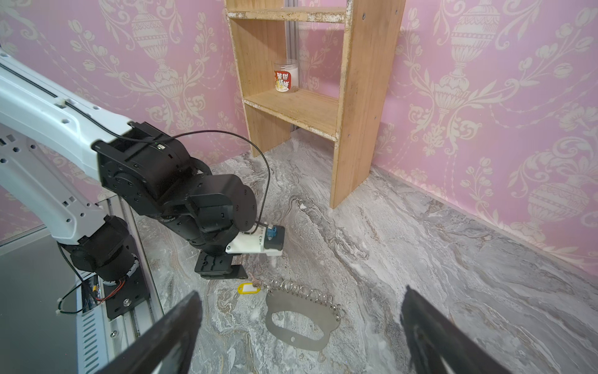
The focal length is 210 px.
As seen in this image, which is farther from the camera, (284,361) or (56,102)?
(284,361)

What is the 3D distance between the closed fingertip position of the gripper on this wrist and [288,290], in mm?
385

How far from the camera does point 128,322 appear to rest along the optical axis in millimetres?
405

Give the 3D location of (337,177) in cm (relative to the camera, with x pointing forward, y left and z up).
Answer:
(54.9, -9.6, 1.2)

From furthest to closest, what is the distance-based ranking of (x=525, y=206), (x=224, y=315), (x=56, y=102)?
(x=525, y=206) > (x=224, y=315) > (x=56, y=102)

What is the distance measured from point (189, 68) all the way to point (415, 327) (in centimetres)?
81.1

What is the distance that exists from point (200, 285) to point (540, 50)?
805 mm

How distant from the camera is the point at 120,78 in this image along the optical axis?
1.881 ft

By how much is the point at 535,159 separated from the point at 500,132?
0.282ft

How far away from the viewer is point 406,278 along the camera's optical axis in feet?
1.497

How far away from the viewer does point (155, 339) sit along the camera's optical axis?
70mm

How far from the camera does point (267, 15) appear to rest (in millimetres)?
466

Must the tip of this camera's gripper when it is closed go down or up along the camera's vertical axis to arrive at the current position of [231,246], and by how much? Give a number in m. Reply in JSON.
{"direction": "down", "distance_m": 0.047}

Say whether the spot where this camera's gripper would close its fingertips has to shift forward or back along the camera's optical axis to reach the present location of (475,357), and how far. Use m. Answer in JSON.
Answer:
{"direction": "back", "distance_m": 0.038}

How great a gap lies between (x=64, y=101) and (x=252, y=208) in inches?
9.24

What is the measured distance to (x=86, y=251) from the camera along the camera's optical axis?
1.240 feet

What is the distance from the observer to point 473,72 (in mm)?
480

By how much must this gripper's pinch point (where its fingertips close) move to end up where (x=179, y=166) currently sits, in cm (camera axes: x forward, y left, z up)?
(17.0, 15.2, 6.9)

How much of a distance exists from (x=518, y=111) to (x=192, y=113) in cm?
89.2

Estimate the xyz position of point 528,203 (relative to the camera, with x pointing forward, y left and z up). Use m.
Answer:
(0.501, -0.543, -0.048)

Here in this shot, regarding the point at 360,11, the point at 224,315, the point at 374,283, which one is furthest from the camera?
the point at 374,283

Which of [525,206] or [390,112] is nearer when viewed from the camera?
[525,206]

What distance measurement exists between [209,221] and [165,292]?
1.028 feet

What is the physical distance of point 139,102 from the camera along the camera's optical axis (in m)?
0.621

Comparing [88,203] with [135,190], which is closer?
[135,190]

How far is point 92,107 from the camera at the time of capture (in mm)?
246

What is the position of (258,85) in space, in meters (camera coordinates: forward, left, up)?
(0.708, 0.143, 0.306)
